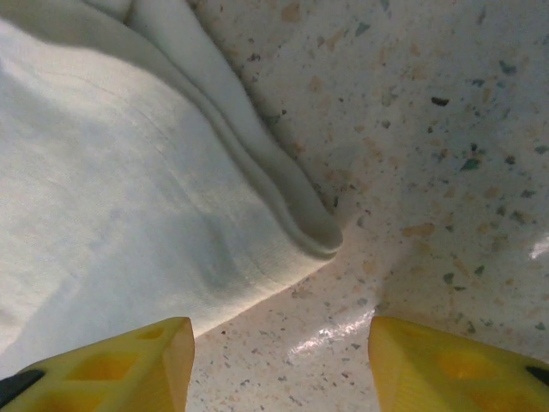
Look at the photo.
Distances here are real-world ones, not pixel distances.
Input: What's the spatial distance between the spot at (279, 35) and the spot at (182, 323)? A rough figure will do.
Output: 3 inches
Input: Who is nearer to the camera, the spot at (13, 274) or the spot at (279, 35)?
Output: the spot at (279, 35)
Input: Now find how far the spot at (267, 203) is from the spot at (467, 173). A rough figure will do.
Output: 2 inches
